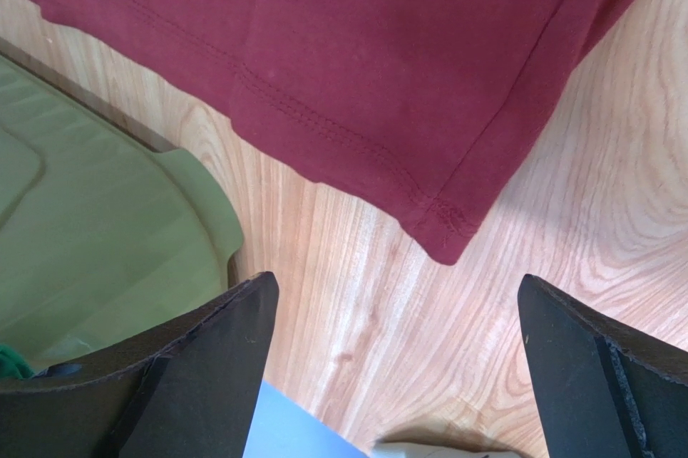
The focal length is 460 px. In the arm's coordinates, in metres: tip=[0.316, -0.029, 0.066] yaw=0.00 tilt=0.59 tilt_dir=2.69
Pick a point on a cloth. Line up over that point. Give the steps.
Cloth: at (383, 74)
Spot straight below the gripper: (462, 219)
Error right in the picture ≈ -0.037 m
Error up in the picture ≈ 0.050 m
Picture right, in the arm's axes = (cos(yaw), sin(yaw)) = (cos(0.00), sin(0.00)) = (1.000, 0.000)
Picture up, in the arm's axes = (-sin(yaw), cos(yaw)) = (0.000, 1.000)
Move = error right × picture right + error up × picture up = -0.037 × (1.000, 0.000) + 0.050 × (0.000, 1.000) = (-0.037, 0.050) m
New position = tip + move = (0.316, -0.029) + (-0.037, 0.050) = (0.279, 0.021) m
Distance to move = √((-0.037)² + 0.050²) = 0.062 m
Lined up already (within 0.02 m)? 0.062 ≥ 0.02, so no
